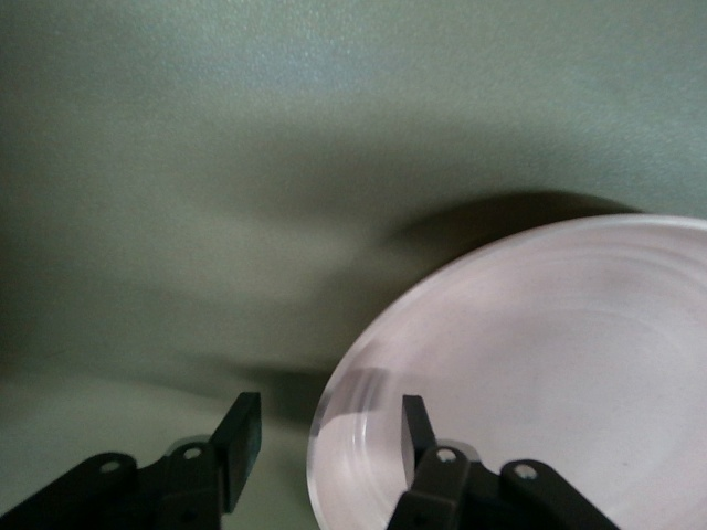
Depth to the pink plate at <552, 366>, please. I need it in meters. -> 0.166 meters.
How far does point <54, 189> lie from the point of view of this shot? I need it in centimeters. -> 14.8 centimeters.
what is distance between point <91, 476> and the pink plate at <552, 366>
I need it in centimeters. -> 15.5 centimeters.
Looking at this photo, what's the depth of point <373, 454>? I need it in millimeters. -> 181 millimeters.
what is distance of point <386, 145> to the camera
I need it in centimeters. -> 14.0 centimeters.
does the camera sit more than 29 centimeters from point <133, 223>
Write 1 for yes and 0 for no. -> 0
